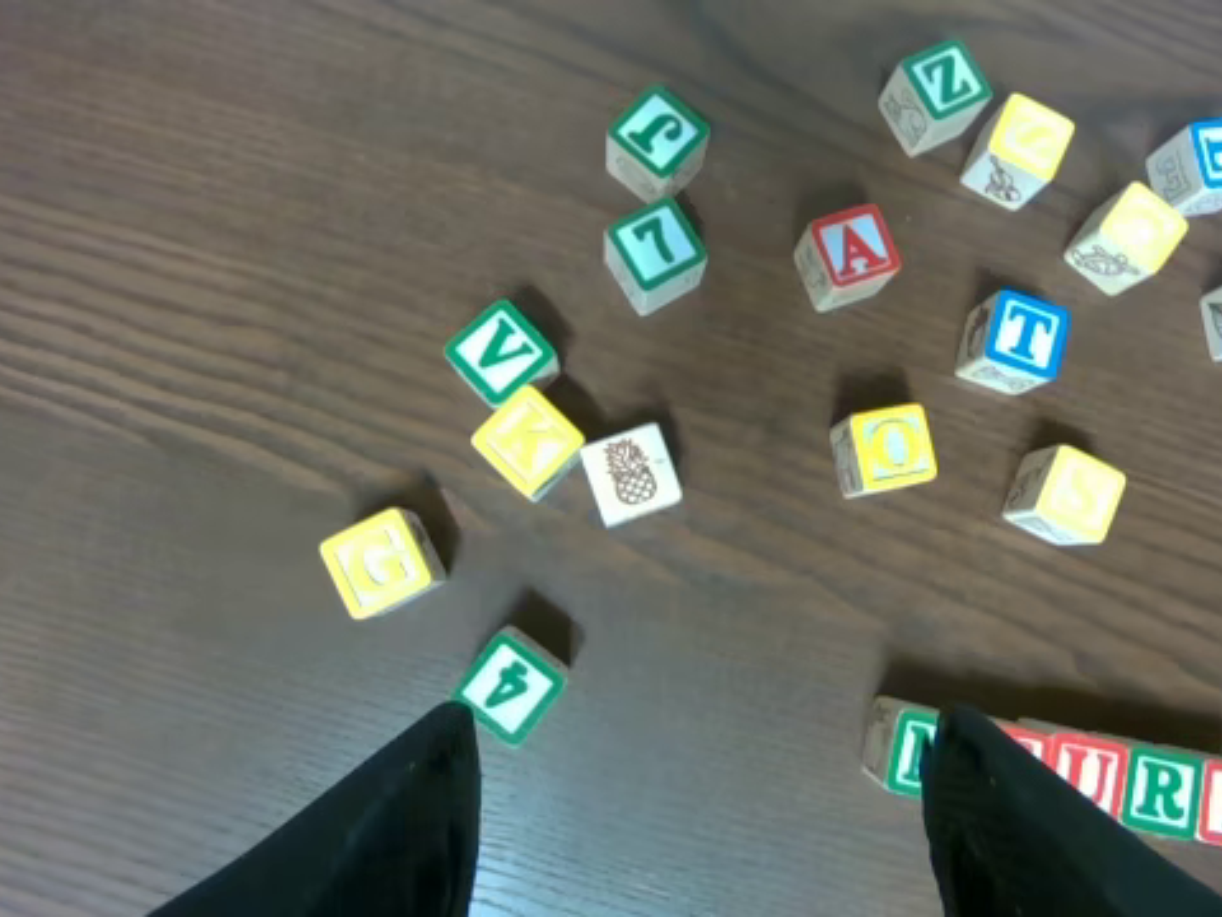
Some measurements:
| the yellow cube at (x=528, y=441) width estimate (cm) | 3 |
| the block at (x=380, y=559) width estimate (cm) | 3 |
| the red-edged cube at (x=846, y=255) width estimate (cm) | 4 |
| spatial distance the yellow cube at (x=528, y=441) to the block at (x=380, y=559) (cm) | 7 |
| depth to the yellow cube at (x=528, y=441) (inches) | 12 |
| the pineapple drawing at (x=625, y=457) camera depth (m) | 0.30 |
